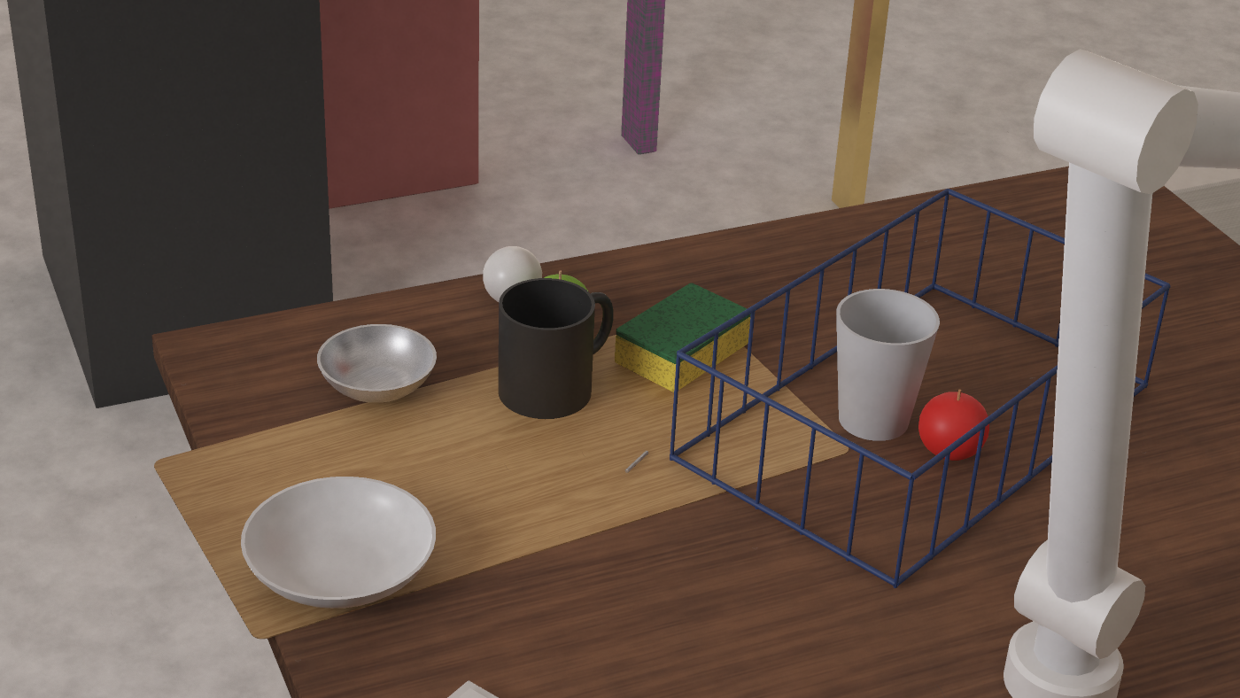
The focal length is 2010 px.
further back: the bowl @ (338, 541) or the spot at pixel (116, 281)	The spot at pixel (116, 281)
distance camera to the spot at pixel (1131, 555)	5.4 ft
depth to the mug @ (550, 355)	5.7 ft
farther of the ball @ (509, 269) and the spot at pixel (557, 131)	The spot at pixel (557, 131)
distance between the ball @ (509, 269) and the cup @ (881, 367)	1.3 ft
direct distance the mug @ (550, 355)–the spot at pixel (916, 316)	1.1 ft
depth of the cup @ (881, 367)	5.6 ft
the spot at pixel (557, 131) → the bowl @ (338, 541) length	8.3 ft
